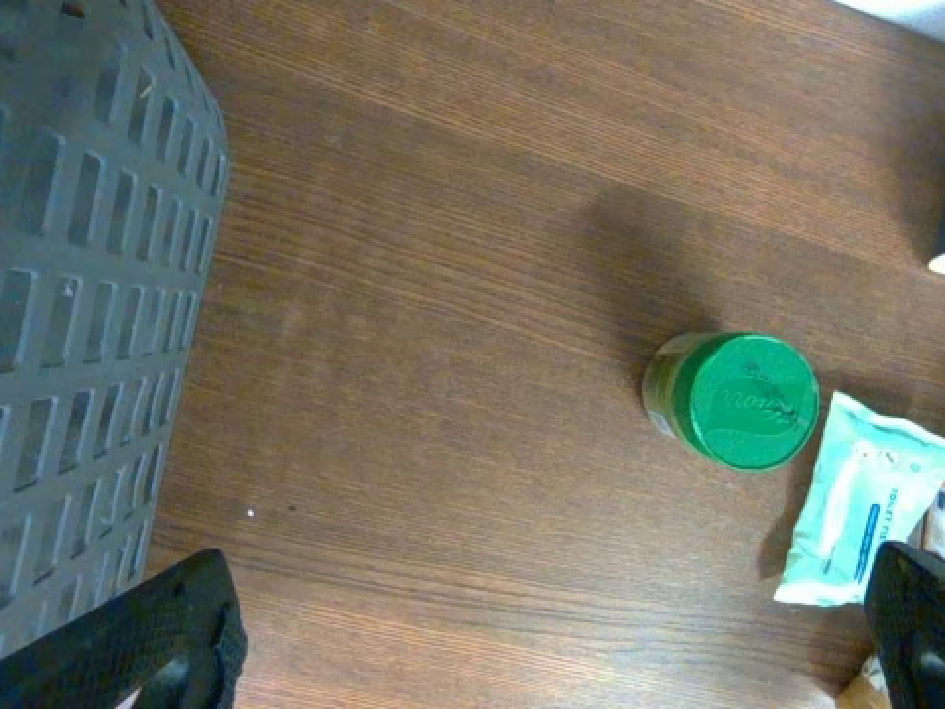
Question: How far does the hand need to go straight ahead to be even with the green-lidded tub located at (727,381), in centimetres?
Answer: Roughly 19.1cm ahead of the tips.

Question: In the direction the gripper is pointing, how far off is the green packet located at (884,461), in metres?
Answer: 0.239m ahead.

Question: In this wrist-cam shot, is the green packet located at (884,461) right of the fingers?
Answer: Yes

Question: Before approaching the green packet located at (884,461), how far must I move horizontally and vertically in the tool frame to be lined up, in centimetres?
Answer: Move the gripper 19.3cm to the right and 14.9cm down.

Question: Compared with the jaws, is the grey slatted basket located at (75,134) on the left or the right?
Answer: My answer: left.

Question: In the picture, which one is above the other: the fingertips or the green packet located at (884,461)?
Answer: In the picture, the green packet located at (884,461) is above the fingertips.

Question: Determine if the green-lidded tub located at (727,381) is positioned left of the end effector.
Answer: No

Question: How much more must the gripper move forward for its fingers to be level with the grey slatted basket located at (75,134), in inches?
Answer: 4.5in or so.

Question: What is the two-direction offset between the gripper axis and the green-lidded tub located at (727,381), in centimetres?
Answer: Move 7.9cm to the right and 6.9cm down.

